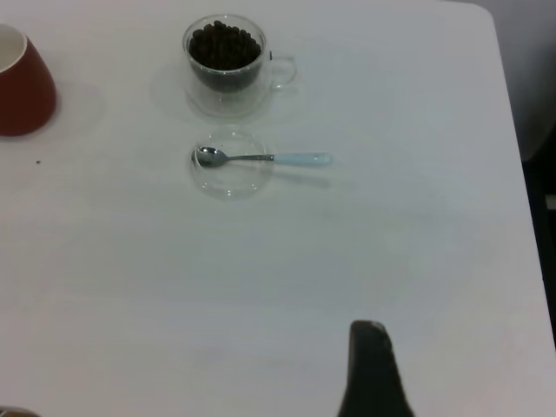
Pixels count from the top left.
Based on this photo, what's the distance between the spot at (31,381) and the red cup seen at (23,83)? approximately 11.0in
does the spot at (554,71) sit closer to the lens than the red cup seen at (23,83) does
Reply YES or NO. NO
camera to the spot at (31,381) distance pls approximately 17.4in
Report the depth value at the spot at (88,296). approximately 18.9in
